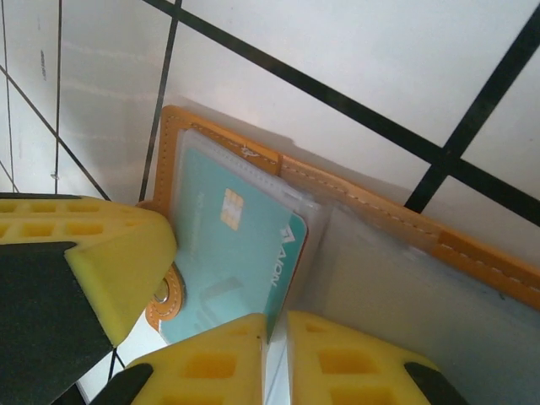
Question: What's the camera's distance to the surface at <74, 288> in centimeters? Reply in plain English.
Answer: The camera is 8.9 cm from the surface at <74, 288>.

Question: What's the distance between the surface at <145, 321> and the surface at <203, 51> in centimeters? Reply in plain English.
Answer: It's about 13.6 cm.

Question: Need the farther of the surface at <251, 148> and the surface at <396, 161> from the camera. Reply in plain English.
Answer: That would be the surface at <251, 148>.

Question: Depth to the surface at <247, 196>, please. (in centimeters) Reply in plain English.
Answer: It's roughly 9.6 cm from the lens.

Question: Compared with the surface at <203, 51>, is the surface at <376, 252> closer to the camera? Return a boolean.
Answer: true

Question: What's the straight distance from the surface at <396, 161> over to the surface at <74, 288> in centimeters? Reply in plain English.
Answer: Looks like 8.8 cm.

